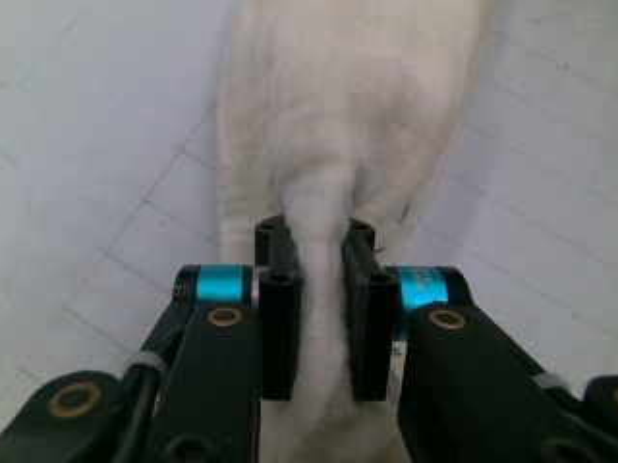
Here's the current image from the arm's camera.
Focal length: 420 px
Query: the depth at the cloth seen at column 344, row 95? Roughly is fine.
Result: about 9 cm
Query: Looking at this photo, what's the depth of pixel column 199, row 166? Roughly is fine.
Result: about 13 cm
Query: Estimate the distance between the camera and pixel column 74, row 87. Roughly is fine.
Result: about 13 cm
Query: Find the distance between pixel column 578, row 168 and the camera. Roughly is fine.
Result: about 15 cm
